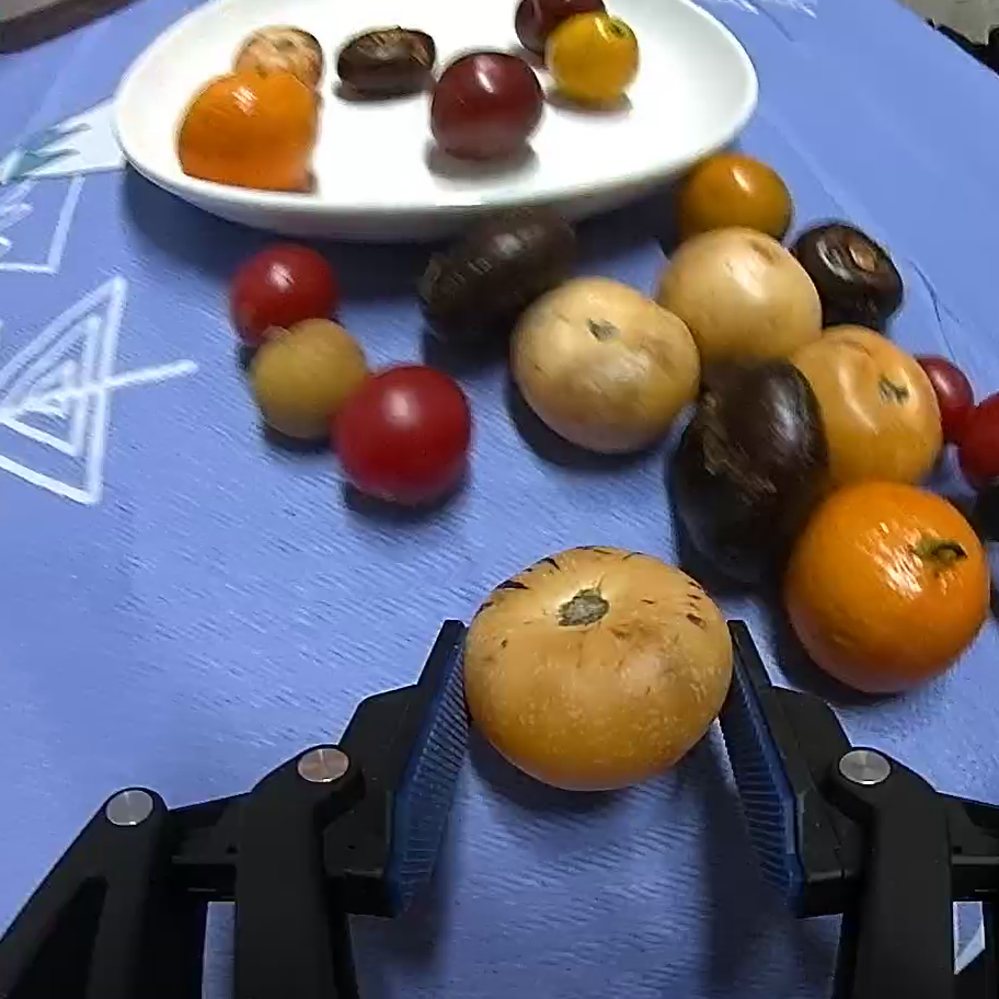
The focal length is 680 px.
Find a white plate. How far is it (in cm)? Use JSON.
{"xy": [383, 179], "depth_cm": 20.5}
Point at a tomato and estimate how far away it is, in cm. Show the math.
Position in the image: (402, 436)
Opposite edges: (332, 434), (470, 434)
Size in the image = 470 - 332 = 138 px
True size ≈ 3.0 cm
Depth = focal length * true size / size in the image = 680 * 3.0 / 138 = 14.8 cm
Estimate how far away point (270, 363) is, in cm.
14.3
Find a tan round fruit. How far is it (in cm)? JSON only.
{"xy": [596, 658], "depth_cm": 9.6}
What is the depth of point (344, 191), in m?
0.20
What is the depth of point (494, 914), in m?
0.11
